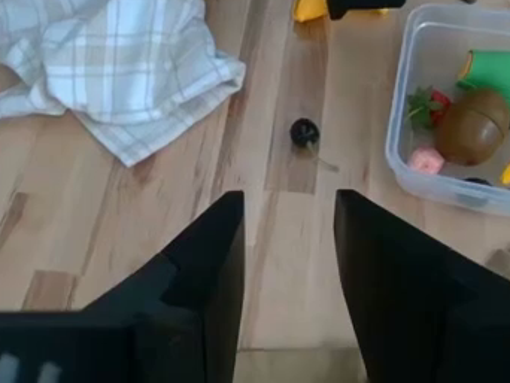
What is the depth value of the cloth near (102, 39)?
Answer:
Approximately 0.440 metres.
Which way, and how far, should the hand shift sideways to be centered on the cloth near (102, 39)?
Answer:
Left 0.146 metres.
